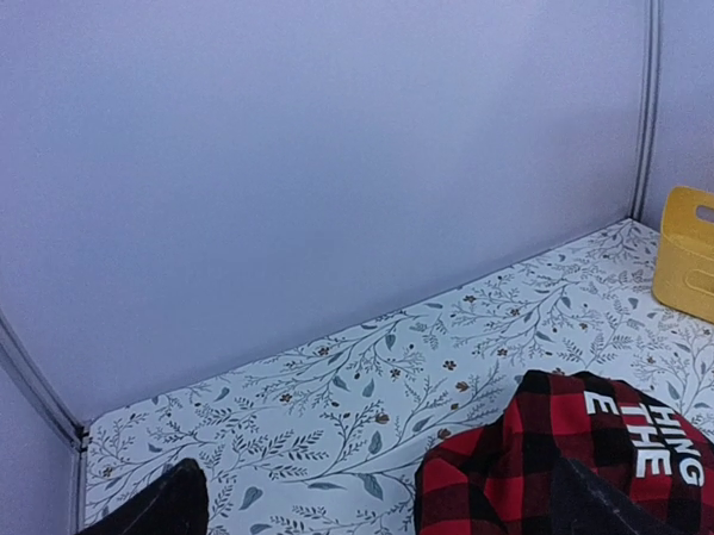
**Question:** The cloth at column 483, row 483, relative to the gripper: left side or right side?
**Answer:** right

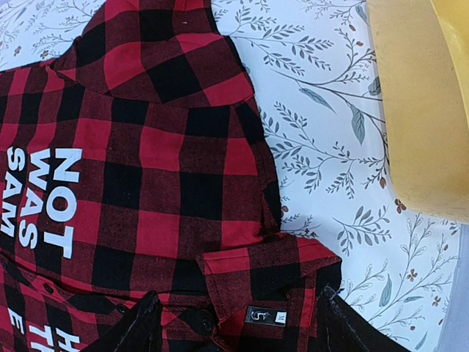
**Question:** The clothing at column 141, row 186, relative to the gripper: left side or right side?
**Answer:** left

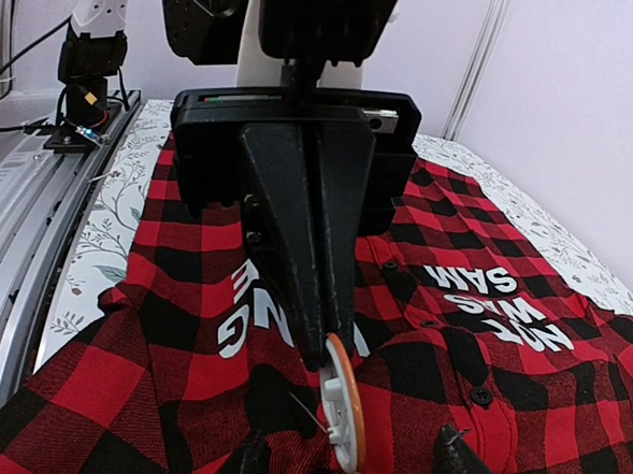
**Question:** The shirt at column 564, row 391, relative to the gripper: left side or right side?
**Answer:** right

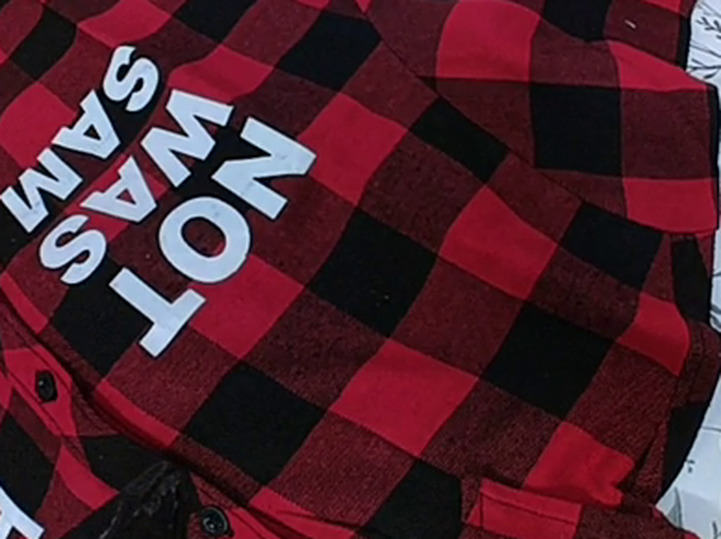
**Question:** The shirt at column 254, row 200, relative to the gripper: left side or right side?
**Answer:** left

